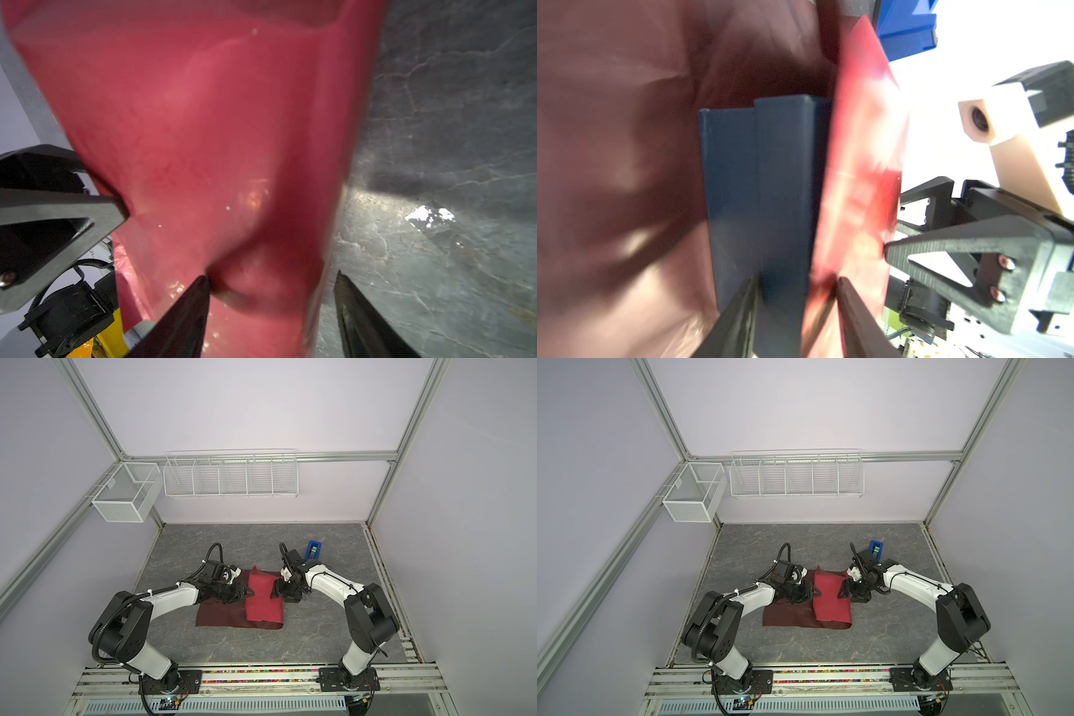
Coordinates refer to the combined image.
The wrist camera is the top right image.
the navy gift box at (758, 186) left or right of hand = left
